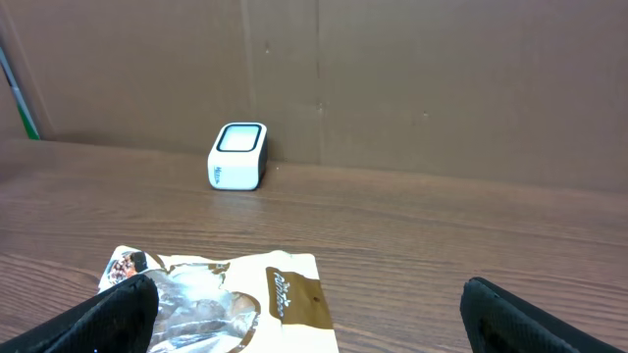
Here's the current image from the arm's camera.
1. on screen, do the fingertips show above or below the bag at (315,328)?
above
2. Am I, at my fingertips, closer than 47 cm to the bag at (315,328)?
yes
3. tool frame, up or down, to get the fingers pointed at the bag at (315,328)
down
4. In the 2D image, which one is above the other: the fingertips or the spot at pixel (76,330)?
the fingertips
